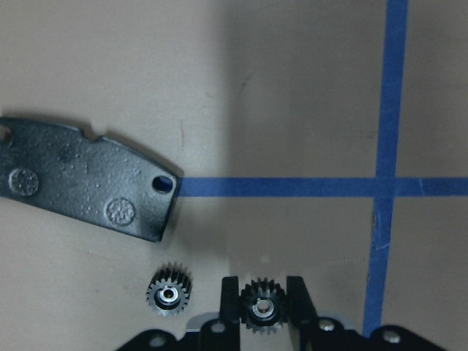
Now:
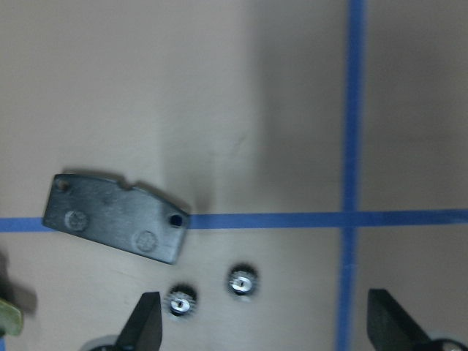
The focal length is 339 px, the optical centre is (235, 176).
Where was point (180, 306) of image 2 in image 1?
[170, 296]
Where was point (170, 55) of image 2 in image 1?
out of view
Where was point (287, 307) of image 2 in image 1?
hidden
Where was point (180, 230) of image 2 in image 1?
[169, 198]
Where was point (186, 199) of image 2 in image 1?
[175, 157]
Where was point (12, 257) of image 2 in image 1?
out of view
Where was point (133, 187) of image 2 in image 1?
[101, 138]
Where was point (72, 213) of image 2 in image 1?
[16, 171]
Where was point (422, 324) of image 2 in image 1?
[464, 315]
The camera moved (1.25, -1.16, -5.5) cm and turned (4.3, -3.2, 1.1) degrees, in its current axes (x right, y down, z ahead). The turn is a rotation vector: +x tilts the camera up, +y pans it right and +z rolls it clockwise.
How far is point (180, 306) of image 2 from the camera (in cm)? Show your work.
Match in image 1: (170, 296)
Lens distortion: small
With the camera's turn undone = (170, 296) rotated by (-4.3, 3.2, -1.1) degrees = (190, 325)
Parallax in y = 325 − 306 = 19 px
Pixels from centre = 325 − 176 = 149 px
Depth = (focal length × move down − pixels from centre × move ahead) ÷ parallax = (339 × (-1.16) − 149 × (-5.5)) ÷ 19 = (-393.24 − (-819.5)) ÷ 19 = 426.26 ÷ 19 = 22.4 cm
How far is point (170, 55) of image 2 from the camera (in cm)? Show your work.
Match in image 1: out of view, so can't triangulate
Estimated depth ≈ 20.9 cm
